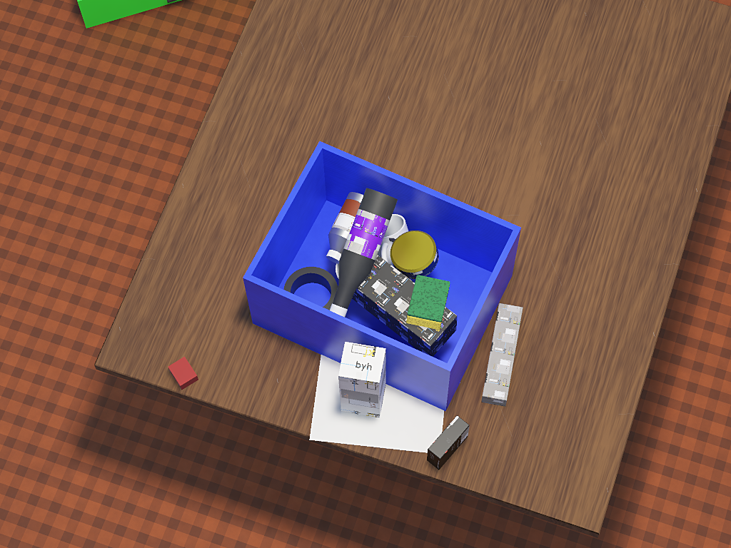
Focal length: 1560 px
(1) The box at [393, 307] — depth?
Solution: roughly 2.78 meters
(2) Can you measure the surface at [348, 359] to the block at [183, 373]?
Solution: roughly 0.36 meters
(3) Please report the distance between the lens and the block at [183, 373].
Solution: roughly 2.88 meters
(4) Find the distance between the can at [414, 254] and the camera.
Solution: roughly 2.81 meters
